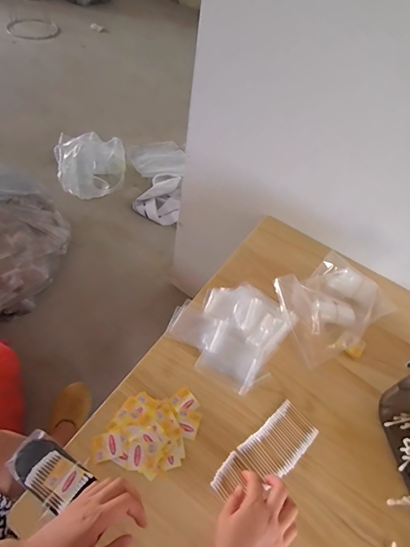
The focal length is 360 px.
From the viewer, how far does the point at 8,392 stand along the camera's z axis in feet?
3.04

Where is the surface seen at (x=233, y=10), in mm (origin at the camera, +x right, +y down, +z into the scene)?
(59, -539, 731)

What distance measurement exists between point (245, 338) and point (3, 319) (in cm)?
89.9

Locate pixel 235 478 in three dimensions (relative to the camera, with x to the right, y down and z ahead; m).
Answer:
(0.046, 0.311, 0.539)

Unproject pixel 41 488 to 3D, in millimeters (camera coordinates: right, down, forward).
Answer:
(-235, 308, 510)

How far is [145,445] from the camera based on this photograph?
55.5 centimetres

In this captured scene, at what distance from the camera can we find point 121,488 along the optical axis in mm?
450

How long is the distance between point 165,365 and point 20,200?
100.3 centimetres

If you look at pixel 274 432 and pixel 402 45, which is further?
pixel 402 45

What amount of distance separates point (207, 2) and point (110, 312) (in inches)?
39.40

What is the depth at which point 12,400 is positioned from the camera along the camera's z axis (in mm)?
941

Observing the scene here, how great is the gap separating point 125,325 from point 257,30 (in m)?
0.99

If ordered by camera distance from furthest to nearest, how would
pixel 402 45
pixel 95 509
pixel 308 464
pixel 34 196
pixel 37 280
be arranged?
pixel 34 196
pixel 37 280
pixel 402 45
pixel 308 464
pixel 95 509

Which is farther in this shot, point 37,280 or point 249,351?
point 37,280

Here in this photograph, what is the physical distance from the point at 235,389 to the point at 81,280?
926mm

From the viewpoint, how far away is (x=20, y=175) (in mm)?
1319

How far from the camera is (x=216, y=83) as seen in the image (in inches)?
32.14

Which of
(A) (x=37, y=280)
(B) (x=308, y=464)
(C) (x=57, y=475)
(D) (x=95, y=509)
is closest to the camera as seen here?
(D) (x=95, y=509)

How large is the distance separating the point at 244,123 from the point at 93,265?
81.6 centimetres

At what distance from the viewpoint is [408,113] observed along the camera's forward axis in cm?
72.4

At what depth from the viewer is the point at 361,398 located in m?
0.64

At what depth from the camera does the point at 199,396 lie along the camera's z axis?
617 mm

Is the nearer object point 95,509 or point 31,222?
point 95,509
